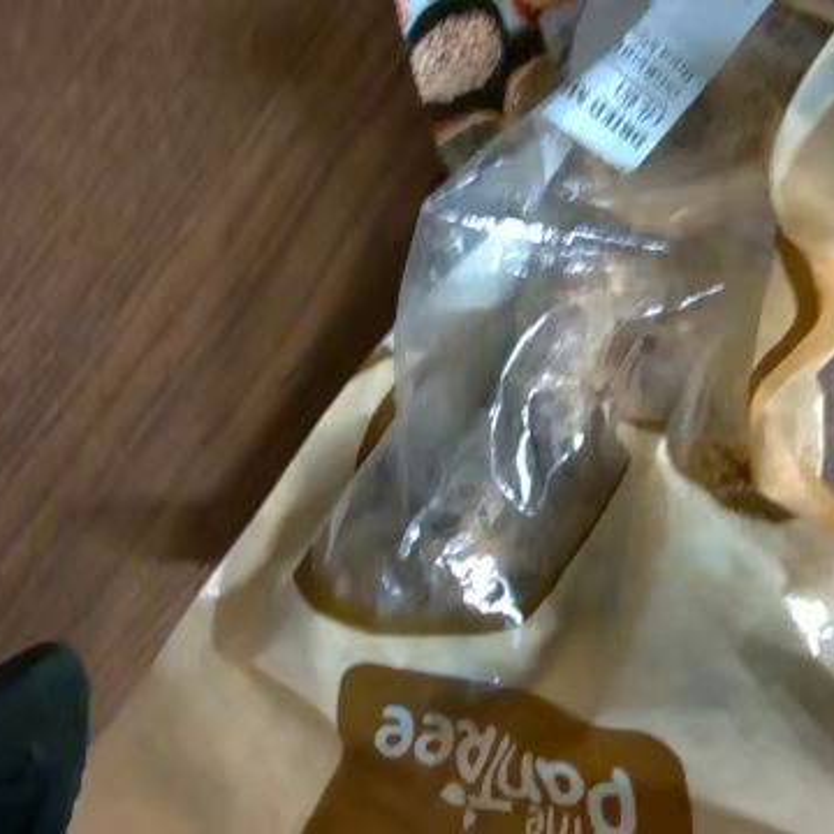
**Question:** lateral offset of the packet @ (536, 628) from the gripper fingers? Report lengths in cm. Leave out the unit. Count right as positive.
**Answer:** 0.6

